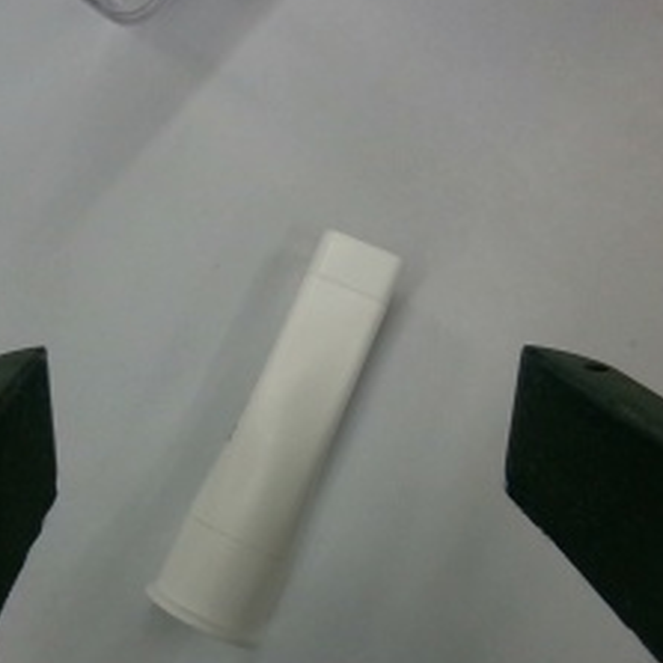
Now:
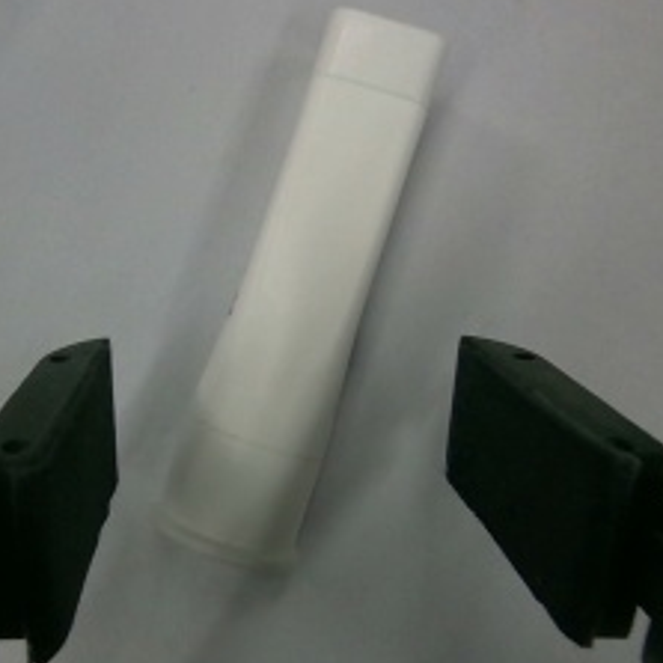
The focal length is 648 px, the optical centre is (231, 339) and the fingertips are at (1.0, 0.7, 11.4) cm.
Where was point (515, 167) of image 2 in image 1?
[453, 354]
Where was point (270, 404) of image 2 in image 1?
[255, 512]
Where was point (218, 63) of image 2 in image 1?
[237, 250]
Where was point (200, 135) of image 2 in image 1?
[217, 300]
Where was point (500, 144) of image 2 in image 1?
[442, 335]
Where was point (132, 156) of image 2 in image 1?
[162, 310]
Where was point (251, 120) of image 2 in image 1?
[257, 294]
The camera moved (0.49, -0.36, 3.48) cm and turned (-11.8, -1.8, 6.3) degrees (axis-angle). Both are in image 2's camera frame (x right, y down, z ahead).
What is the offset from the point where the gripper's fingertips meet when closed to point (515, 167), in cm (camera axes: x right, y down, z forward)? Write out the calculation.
In image 1: (453, 354)
Lens distortion: small
Without the rotation = (453, 354) rotated by (11.8, 1.8, -6.3) degrees = (474, 192)
Parallax in x = 474 − 515 = -41 px
Pixels from centre = 474 − 231 = 243 px
Depth = (focal length × move right − pixels from centre × move ahead) ÷ parallax = (648 × 0.49 − 243 × 3.48) ÷ (-41) = (317.52 − 845.64) ÷ (-41) = -528.12 ÷ (-41) = 12.9 cm
Right of the camera = (x − centre x) × depth ÷ focal length = (515 − 231) × 12.9 ÷ 648 = 5.7 cm
Down from the camera = (y − centre y) × depth ÷ focal length = (167 − 339) × 12.9 ÷ 648 = -3.4 cm
From the fingertips = (right, down, depth) − fingertips = (5.7, -3.4, 12.9) − (1.0, 0.7, 11.4) = (4.7, -4.1, 1.5) cm
Would the fingertips close on that exact spot? no
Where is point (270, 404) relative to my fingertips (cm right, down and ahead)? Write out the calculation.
In image 1: (255, 512)
Lens distortion: small
Without the rotation = (255, 512) rotated by (11.8, 1.8, -6.3) degrees = (285, 370)
Parallax in y = 370 − 404 = -34 px
Pixels from centre = 370 − 339 = 31 px
Depth = (focal length × move down − pixels from centre × move ahead) ÷ parallax = (648 × (-0.36) − 31 × 3.48) ÷ (-34) = (-233.28 − 107.88) ÷ (-34) = -341.16 ÷ (-34) = 10.0 cm
Right of the camera = (x − centre x) × depth ÷ focal length = (270 − 231) × 10.0 ÷ 648 = 0.6 cm
Down from the camera = (y − centre y) × depth ÷ focal length = (404 − 339) × 10.0 ÷ 648 = 1.0 cm
From the fingertips = (right, down, depth) − fingertips = (0.6, 1.0, 10.0) − (1.0, 0.7, 11.4) = (-0.4, 0.3, -1.4) cm
Would the fingertips close on that exact spot? yes
